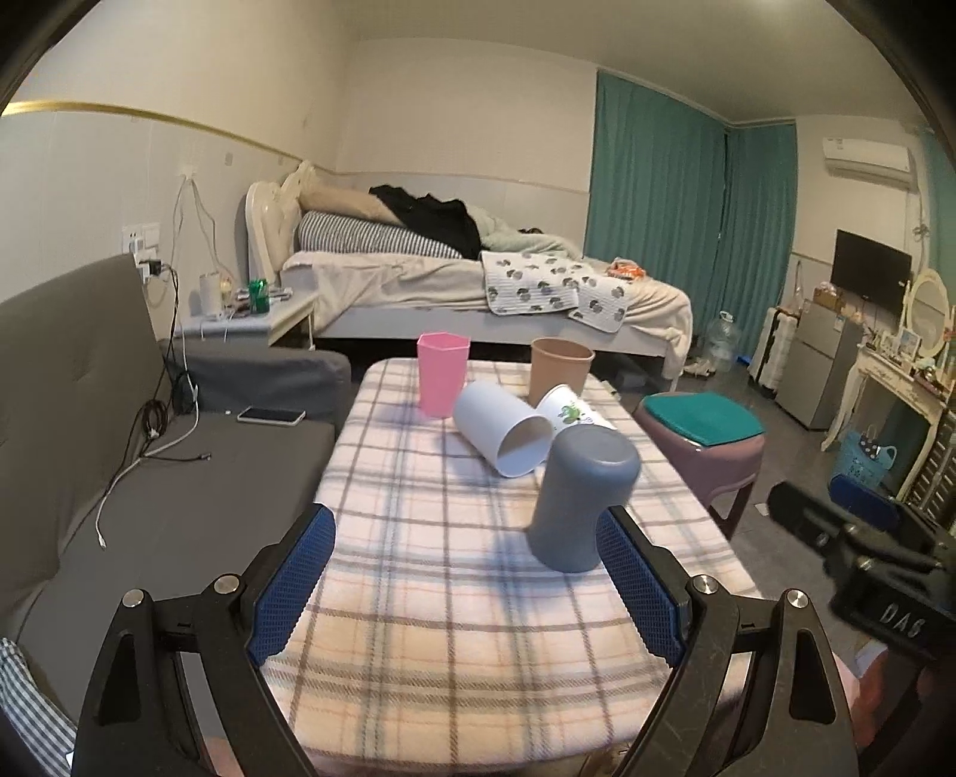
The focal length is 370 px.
With the brown cup near 559,360 as the reference, the phone near 254,413 lies to the left in the picture.
the phone near 254,413 is the destination; in depth from the camera, the brown cup near 559,360 goes farther
The phone near 254,413, compared to the white cup near 506,430, appears on the left side in the image.
the phone near 254,413 is the destination; in depth from the camera, the pink cup near 443,354 goes farther
Horizontal move in the image needed to bring the phone near 254,413 to the pink cup near 443,354: right.
toward the phone near 254,413, the camera-relative depth direction for the white cup near 506,430: farther
